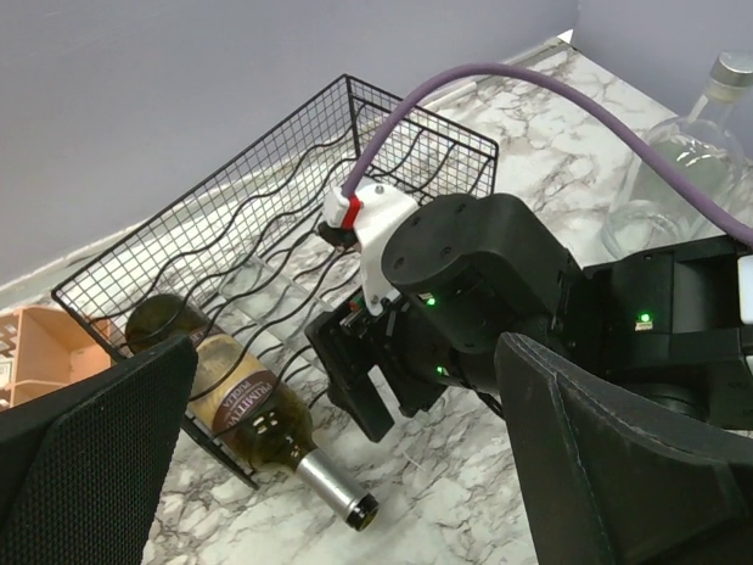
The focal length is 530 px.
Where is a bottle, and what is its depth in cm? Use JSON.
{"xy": [259, 418], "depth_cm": 43.0}
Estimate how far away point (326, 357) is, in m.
0.338
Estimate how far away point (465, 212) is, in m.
0.245
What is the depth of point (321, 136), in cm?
72.5
